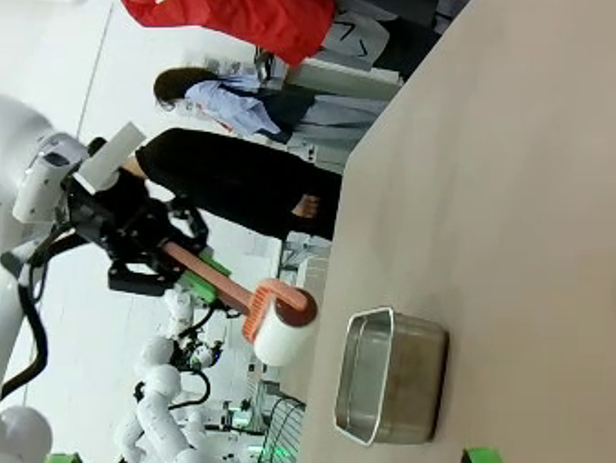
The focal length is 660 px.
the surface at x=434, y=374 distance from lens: 56 centimeters
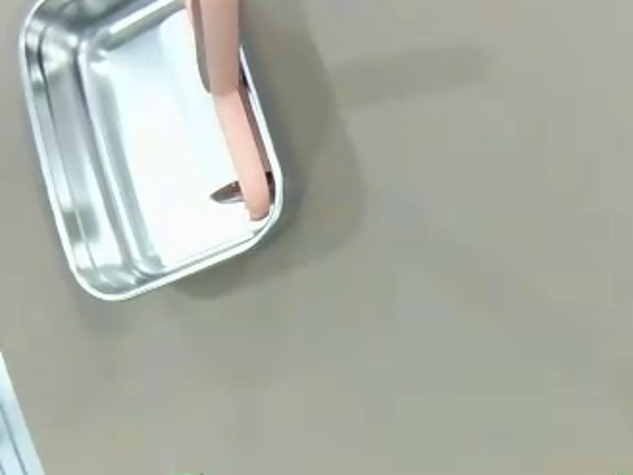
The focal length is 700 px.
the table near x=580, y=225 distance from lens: 35 centimeters
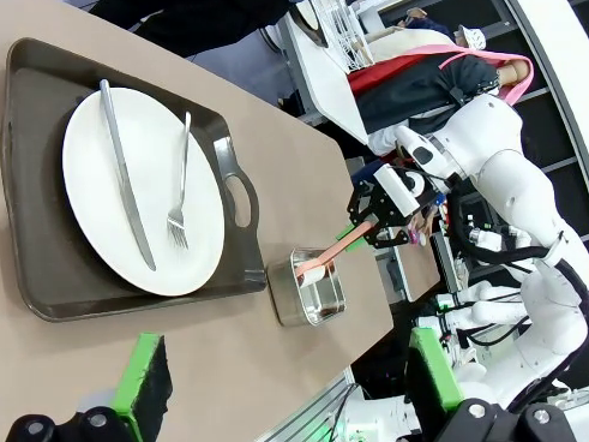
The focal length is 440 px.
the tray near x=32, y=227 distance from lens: 34 centimeters
